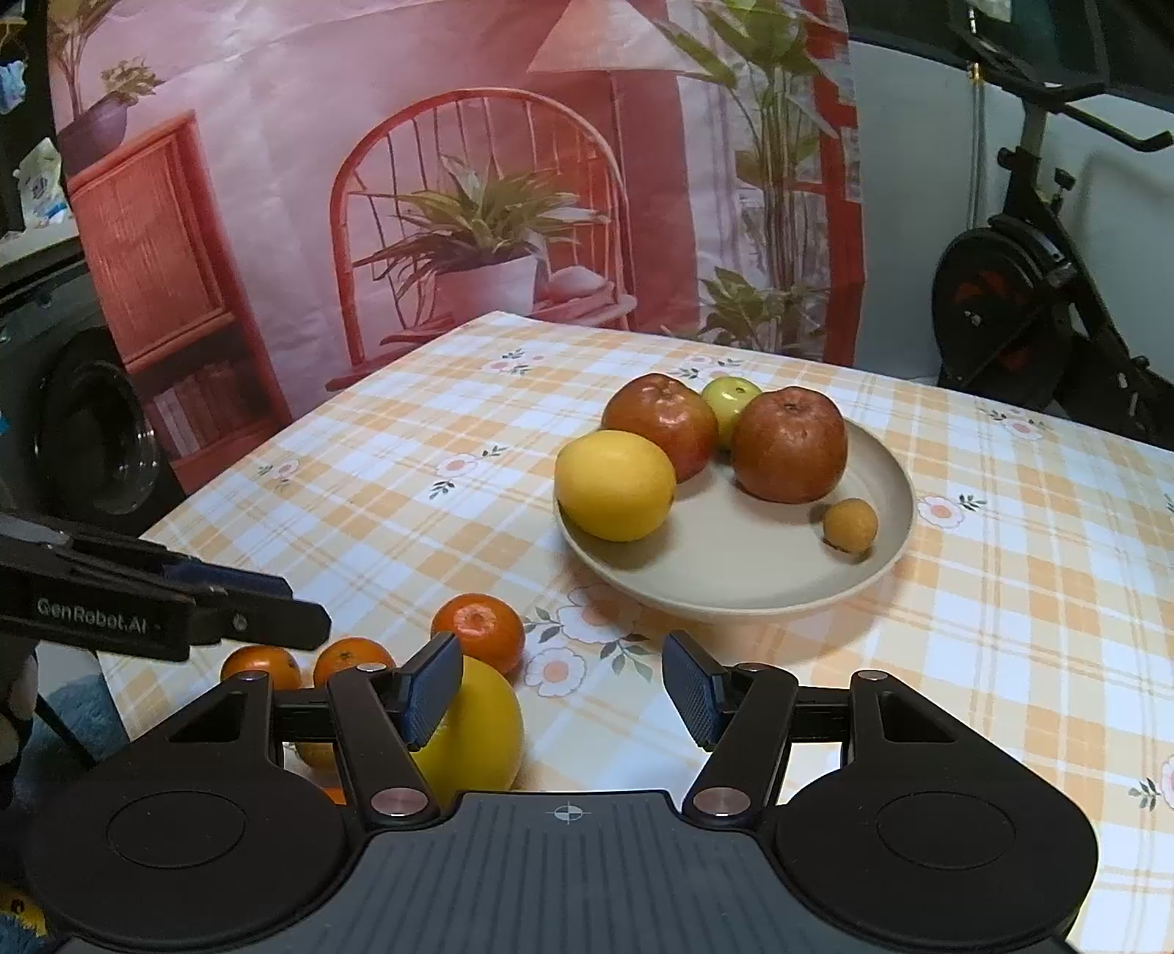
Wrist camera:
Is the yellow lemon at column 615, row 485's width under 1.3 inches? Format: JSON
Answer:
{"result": false}
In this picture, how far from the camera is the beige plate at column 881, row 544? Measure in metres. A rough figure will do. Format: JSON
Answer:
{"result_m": 0.24}
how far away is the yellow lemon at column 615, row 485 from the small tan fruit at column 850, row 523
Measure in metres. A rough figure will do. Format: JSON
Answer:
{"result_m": 0.12}
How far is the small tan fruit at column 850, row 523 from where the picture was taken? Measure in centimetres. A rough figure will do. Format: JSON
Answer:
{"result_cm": 24}
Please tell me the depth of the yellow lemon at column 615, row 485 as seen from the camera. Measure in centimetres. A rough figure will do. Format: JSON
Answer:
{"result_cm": 26}
